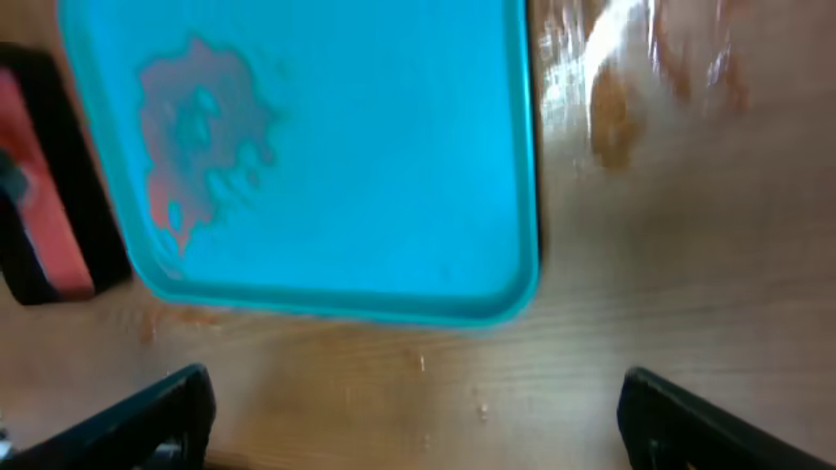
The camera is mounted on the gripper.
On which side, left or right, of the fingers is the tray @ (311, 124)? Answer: left
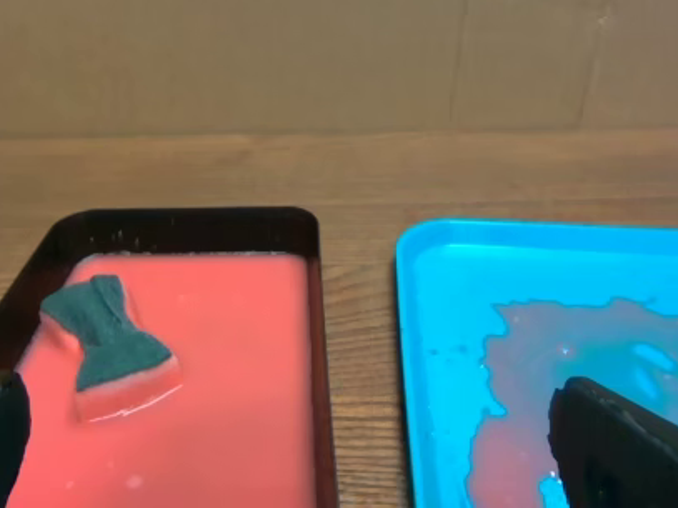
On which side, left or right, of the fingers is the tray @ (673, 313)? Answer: right
